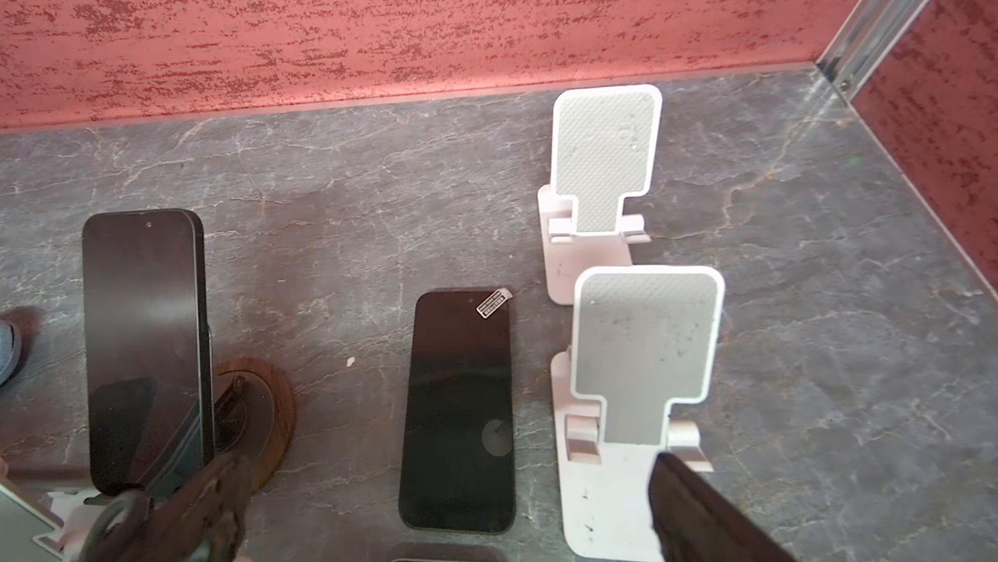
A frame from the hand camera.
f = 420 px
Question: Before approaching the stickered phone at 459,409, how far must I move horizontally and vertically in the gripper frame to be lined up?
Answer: You'd move 17 millimetres to the right and 133 millimetres down.

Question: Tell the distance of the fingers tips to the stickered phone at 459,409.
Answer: Around 195 millimetres to the stickered phone at 459,409.

